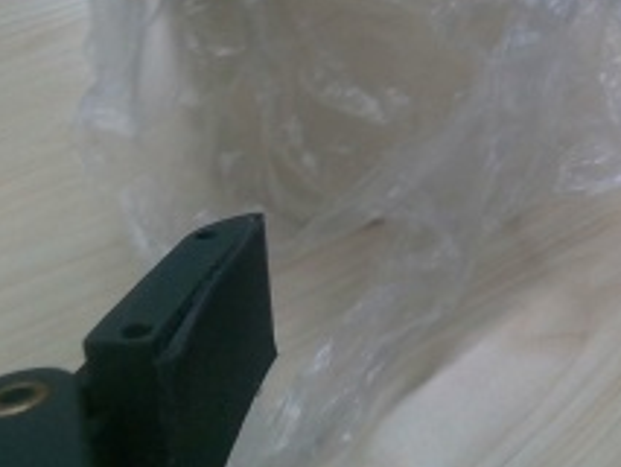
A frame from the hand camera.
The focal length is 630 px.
How far from the camera would you say pixel <567, 77> is, in cm?
17.6 cm
Pixel <488, 363> and pixel <584, 340>: distance, in cm?
3.7 cm
How much distance separates the camera from pixel <342, 380>, in cm?
20.7 cm
Check: pixel <578, 421> nearer than 9 cm to camera?
No
Pixel <371, 398> vs pixel <33, 459>: is the first one farther from the camera?
Yes
How far from the camera would you say pixel <488, 363> is, in cm?
20.8 cm
How far does pixel <584, 340> lie from the point of view of this shot, in cm?
21.2 cm
